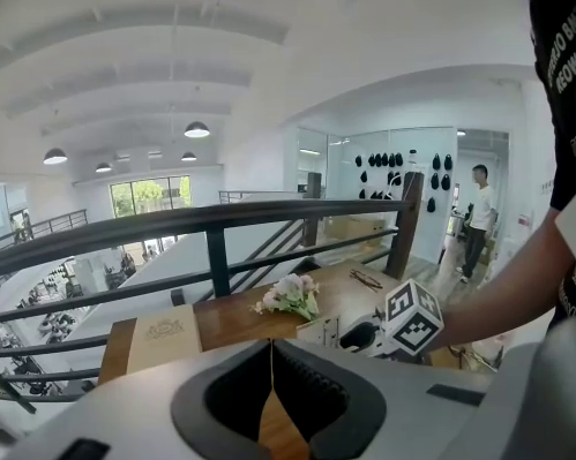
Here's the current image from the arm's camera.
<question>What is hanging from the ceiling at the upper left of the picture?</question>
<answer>They are dome-shaped lamps.</answer>
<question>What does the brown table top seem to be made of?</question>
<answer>Wood</answer>
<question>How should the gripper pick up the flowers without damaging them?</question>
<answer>Gently, by the stems</answer>
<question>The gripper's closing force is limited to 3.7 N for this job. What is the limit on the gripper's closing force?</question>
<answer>3.7 N</answer>
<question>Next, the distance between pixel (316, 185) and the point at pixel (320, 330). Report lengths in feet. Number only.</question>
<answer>8.0</answer>
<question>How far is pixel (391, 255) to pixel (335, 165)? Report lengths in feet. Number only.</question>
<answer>11.2</answer>
